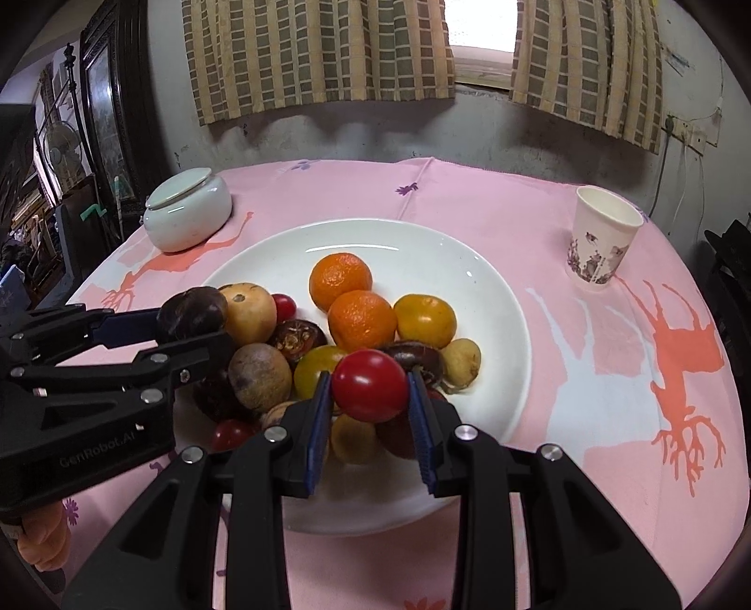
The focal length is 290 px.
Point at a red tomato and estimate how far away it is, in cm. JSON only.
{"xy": [369, 382], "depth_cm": 10.6}
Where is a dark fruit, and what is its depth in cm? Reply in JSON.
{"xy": [196, 312], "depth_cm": 12.2}
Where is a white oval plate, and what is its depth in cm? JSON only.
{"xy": [384, 494], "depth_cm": 12.5}
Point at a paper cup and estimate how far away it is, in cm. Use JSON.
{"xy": [606, 223], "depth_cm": 17.2}
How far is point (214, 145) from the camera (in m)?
0.955
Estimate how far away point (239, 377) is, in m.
0.133
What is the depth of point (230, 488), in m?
0.062
